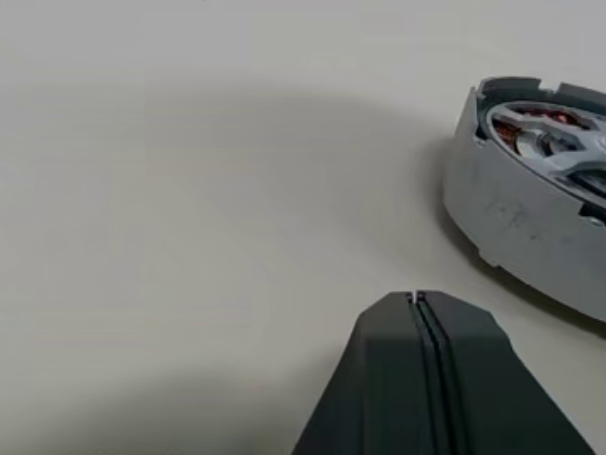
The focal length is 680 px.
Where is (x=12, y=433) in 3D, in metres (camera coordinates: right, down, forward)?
(-0.046, 0.033, 0.109)

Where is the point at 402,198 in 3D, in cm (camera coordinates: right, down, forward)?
(2.9, -0.8, 19.4)

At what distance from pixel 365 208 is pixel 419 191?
0.023 meters

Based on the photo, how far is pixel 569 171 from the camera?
0.166 m

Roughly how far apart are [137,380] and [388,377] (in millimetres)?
64

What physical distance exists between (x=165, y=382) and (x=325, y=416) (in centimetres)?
5.7

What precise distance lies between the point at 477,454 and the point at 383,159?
0.157m

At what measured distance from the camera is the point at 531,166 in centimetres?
15.2

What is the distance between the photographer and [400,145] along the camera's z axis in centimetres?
22.0

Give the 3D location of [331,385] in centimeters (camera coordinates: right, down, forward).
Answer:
(0.3, 1.9, 7.7)

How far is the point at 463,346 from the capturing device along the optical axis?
0.240 feet

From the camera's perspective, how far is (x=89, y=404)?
0.376 ft

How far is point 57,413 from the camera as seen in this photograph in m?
0.112

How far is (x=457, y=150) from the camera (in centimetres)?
17.7

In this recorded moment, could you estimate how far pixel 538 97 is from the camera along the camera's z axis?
19.7 centimetres

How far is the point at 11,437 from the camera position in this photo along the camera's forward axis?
0.354ft
